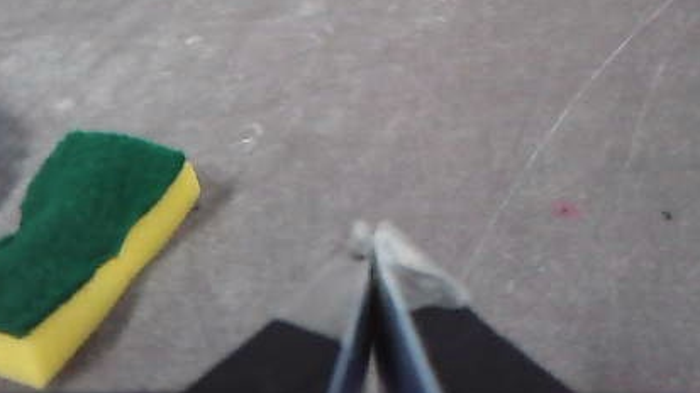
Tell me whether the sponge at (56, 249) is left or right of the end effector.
left

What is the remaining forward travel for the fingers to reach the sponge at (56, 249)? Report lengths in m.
0.131 metres

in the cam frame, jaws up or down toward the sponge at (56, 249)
down

